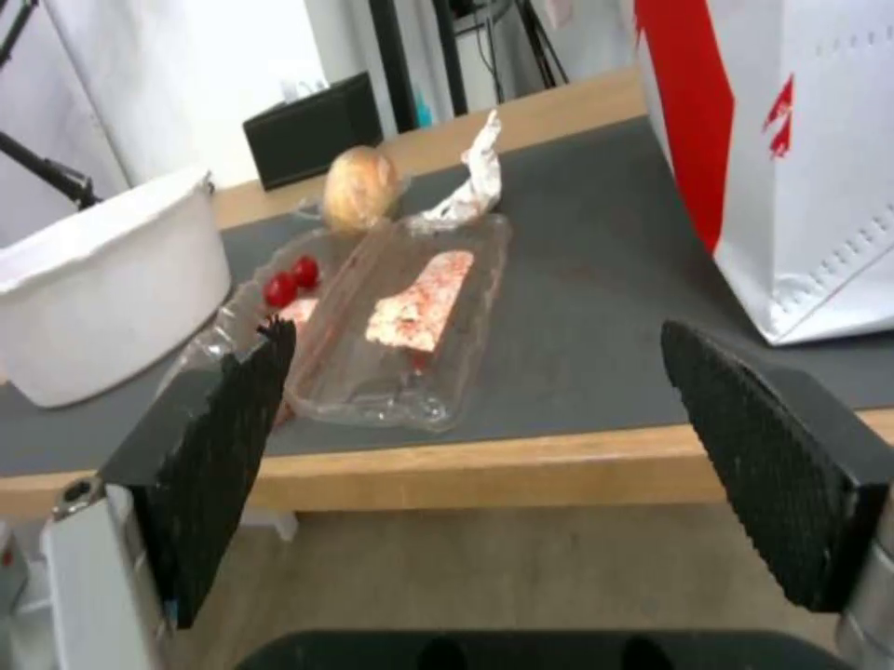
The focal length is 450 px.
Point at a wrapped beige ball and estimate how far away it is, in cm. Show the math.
Position in the image: (359, 187)
Edge pixels: (321, 212), (395, 166)
Span in the image = √((395 − 321)² + (212 − 166)²) = 87 px
Real span ≈ 8.9 cm
Distance = focal length × real span / span in the image = 450 × 8.9 / 87 = 46.0 cm
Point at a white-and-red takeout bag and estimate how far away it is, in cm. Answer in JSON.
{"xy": [801, 140], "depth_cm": 18.1}
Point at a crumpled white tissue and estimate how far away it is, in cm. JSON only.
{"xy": [471, 181], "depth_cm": 47.7}
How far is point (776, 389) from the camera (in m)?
0.088
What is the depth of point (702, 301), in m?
0.253
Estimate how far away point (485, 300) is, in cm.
32.1
